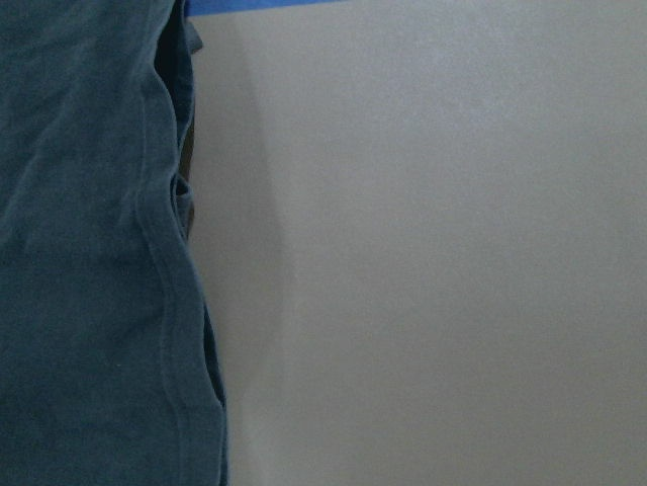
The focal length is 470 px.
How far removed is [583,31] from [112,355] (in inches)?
10.43

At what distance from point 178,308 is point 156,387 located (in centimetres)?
3.6

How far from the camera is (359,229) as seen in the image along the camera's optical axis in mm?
215

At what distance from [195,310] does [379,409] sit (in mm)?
92

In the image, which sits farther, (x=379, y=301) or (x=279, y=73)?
(x=279, y=73)

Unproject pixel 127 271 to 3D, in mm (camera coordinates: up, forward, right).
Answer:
(-14, 217, -91)

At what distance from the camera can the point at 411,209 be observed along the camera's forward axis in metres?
0.214

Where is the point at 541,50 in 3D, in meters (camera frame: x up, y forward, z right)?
(0.090, 0.220, 0.102)

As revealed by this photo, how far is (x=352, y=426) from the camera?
20.0cm

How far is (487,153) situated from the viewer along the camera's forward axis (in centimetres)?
21.4

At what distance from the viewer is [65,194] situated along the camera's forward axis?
228 millimetres

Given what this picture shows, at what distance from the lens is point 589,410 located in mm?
192

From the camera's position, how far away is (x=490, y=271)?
0.205 metres

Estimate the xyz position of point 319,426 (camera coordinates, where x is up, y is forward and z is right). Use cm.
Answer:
(-8.0, 20.1, -0.2)

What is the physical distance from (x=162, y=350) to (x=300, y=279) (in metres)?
0.070

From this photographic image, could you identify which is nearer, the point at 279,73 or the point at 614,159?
the point at 614,159

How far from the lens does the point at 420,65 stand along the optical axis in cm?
22.5

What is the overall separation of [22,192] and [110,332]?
0.281ft

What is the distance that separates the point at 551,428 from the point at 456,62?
0.168 m

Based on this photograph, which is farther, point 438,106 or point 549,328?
point 438,106

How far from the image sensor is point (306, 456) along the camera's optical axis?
200 mm
